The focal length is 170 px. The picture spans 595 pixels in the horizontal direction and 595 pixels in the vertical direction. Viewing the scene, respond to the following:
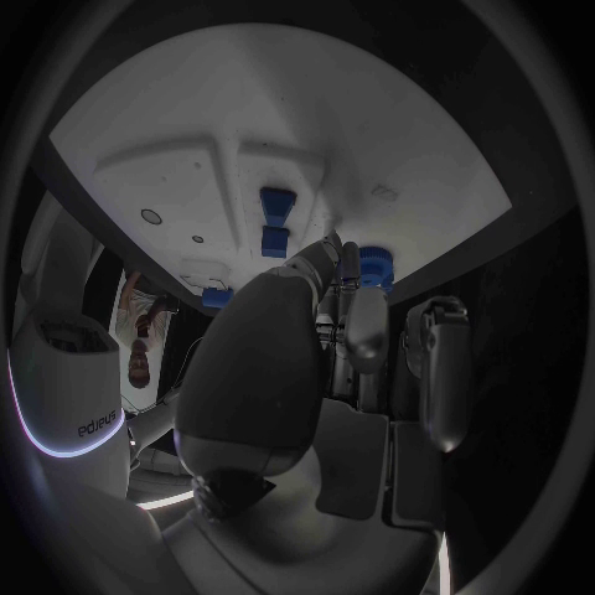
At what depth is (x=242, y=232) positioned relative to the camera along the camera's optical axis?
0.155m

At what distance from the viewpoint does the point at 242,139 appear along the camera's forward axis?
7.7cm

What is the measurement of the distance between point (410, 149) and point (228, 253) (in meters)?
0.195

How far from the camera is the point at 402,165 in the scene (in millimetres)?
81

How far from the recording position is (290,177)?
0.301 ft

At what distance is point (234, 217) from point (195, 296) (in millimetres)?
361

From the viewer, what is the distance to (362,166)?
89 mm

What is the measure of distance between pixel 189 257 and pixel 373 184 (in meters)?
0.230

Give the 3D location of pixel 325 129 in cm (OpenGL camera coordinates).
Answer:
(1.4, 7.2, -7.2)

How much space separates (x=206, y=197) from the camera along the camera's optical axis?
103mm

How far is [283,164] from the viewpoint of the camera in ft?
0.273

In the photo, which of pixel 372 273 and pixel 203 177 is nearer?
pixel 203 177

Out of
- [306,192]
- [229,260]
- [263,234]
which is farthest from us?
[229,260]

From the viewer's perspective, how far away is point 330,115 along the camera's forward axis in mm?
65

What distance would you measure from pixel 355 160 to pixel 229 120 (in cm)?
7.4

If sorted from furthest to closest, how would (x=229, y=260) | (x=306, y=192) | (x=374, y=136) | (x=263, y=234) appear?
(x=229, y=260) > (x=263, y=234) > (x=306, y=192) > (x=374, y=136)

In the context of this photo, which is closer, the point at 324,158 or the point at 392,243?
the point at 324,158

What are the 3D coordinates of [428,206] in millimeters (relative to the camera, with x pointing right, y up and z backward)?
(102, 58, -103)

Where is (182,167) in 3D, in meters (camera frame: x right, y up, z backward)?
(-0.073, 0.065, -0.078)

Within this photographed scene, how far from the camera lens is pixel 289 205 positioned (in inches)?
3.94

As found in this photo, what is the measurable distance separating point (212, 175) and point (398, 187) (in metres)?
0.125

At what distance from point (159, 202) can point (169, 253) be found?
112 mm
